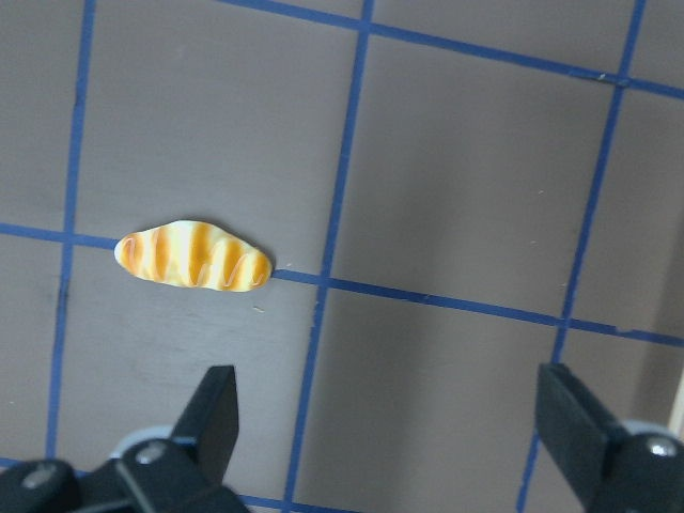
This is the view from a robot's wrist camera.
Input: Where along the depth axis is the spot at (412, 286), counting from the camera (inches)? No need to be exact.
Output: 19 inches
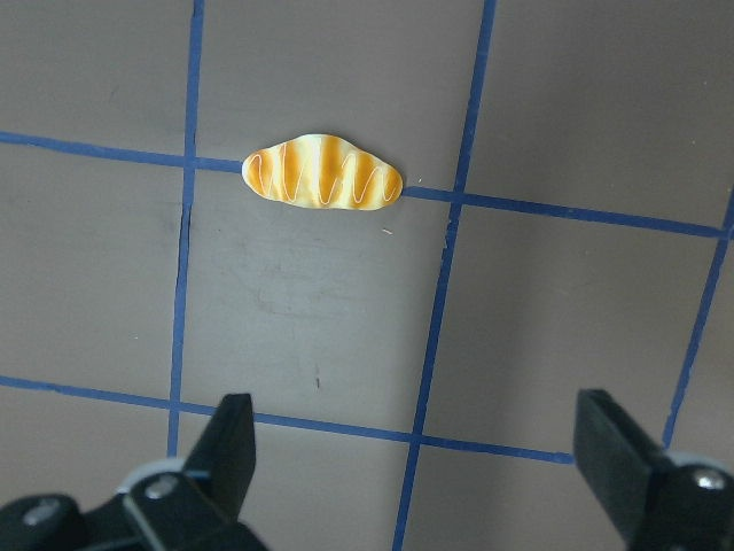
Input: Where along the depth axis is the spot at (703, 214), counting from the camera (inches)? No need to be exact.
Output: 18 inches
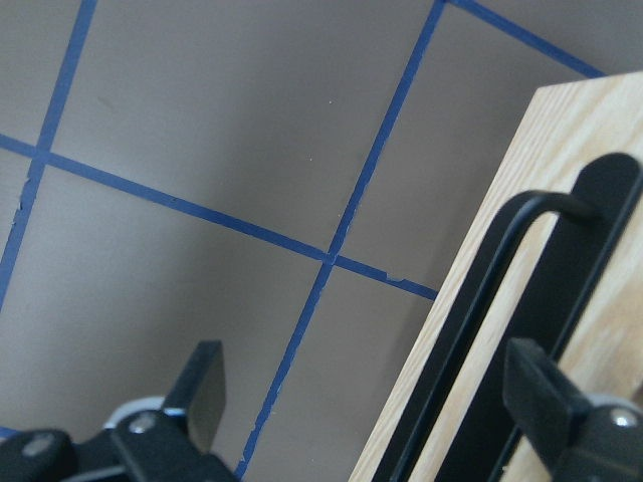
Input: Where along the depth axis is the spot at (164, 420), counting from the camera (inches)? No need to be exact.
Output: 4 inches
